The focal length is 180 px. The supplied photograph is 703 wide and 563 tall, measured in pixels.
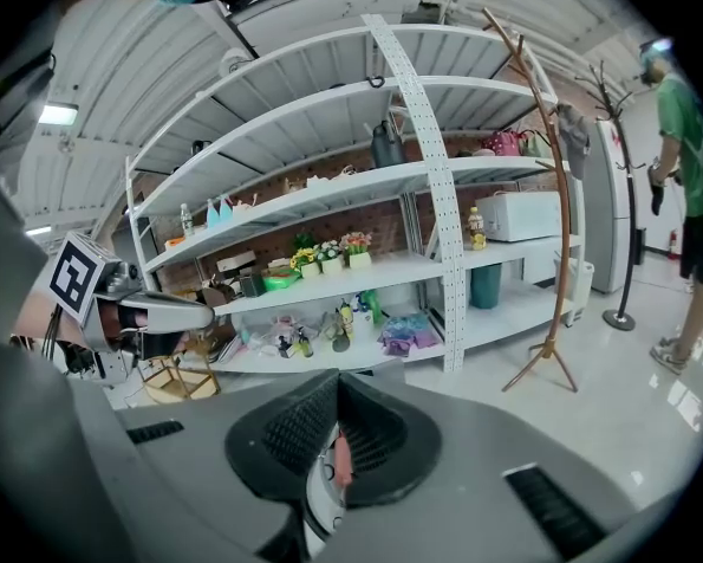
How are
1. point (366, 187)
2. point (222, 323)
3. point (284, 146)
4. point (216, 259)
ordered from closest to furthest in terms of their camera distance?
point (366, 187), point (284, 146), point (222, 323), point (216, 259)

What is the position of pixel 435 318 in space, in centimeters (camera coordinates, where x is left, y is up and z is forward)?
(-60.5, -26.4, 120.9)

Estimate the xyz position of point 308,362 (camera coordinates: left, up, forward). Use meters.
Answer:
(0.240, -0.461, 0.942)

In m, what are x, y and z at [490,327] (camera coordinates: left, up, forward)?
(-0.794, -0.251, 0.857)

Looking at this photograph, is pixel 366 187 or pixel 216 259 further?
pixel 216 259

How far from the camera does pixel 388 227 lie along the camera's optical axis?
1.326 m

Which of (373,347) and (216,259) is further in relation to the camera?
(216,259)

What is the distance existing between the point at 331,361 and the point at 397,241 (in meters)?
0.975

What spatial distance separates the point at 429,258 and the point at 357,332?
581 millimetres

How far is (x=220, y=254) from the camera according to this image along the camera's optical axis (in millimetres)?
1472

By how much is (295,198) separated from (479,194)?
1378 millimetres

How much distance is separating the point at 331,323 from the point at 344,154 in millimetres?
1227

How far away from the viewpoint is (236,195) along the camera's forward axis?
4.287 ft

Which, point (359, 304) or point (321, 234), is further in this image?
point (321, 234)

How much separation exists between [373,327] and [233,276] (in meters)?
1.101

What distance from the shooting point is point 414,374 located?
919 millimetres

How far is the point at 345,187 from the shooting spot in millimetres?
661

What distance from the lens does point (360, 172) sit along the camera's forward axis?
121.6 cm

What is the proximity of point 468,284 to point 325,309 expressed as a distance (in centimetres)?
109.7

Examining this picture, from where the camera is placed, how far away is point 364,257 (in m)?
0.985

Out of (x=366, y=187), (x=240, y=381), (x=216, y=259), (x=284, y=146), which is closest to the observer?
(x=366, y=187)

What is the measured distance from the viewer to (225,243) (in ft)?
4.087

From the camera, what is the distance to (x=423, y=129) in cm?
57.5
